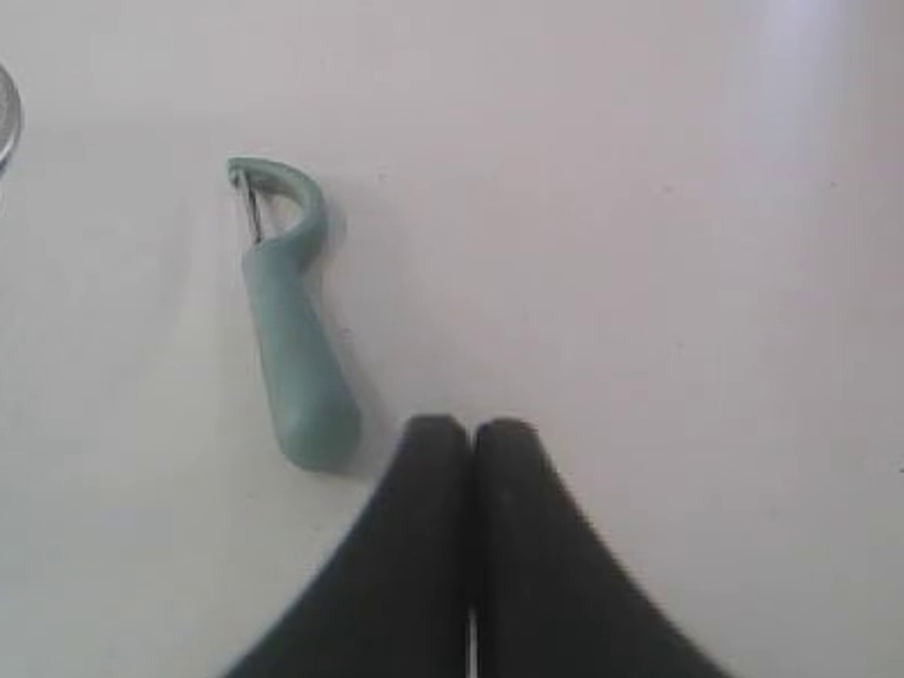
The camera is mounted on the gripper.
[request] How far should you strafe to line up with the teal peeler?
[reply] 3.9cm left
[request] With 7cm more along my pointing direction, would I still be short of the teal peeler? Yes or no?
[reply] Yes
